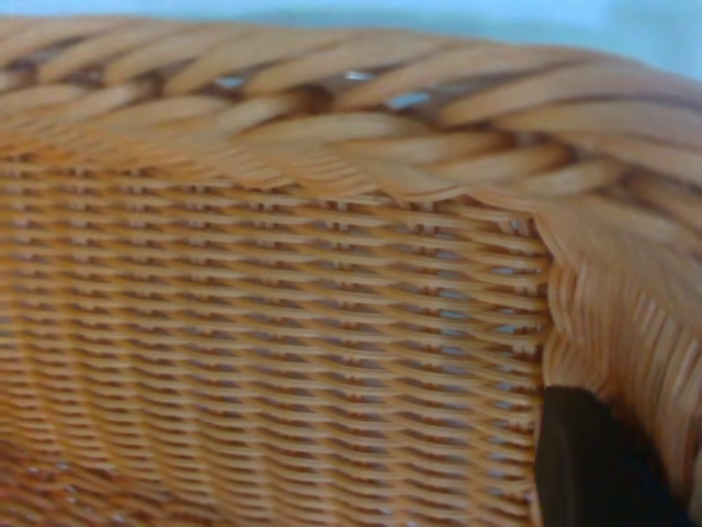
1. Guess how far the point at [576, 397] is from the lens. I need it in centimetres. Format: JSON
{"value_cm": 11.8}
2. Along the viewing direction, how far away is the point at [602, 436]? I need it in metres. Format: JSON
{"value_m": 0.104}
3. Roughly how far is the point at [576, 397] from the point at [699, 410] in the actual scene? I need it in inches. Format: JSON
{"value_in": 0.7}
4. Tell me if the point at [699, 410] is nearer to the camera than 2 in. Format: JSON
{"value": false}
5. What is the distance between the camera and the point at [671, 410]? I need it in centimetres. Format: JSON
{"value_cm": 11.2}
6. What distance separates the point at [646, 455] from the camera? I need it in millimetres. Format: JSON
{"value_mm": 117}
